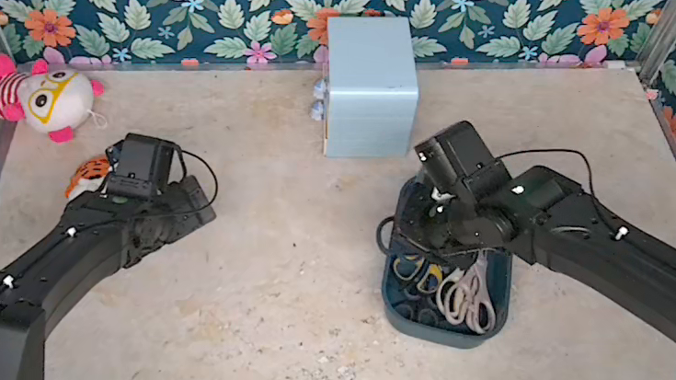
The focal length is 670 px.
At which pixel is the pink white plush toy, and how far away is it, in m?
(56, 102), 1.089 m
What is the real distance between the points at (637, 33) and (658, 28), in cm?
3.7
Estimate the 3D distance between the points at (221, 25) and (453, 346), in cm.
65.6
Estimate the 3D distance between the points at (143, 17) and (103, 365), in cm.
58.9
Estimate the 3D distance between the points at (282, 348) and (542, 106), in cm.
63.3
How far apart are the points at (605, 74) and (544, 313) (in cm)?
51.4
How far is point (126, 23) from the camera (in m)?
1.196
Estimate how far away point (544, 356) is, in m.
0.899
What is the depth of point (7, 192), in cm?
106.4
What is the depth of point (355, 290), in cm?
95.9
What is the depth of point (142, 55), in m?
1.249
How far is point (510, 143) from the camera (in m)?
1.133
